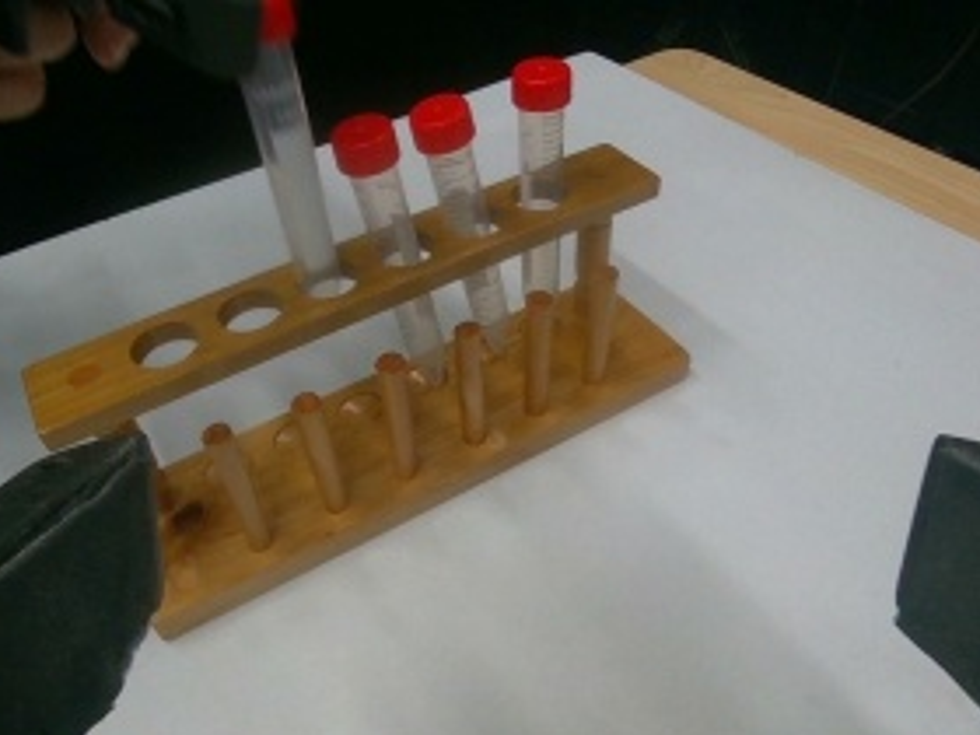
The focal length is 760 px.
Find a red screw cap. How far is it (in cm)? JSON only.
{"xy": [365, 148], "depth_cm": 23.6}
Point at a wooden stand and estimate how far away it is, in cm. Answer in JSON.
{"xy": [453, 439], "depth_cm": 30.5}
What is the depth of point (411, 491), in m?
0.29
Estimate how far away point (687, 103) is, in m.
0.52
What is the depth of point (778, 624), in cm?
25.8
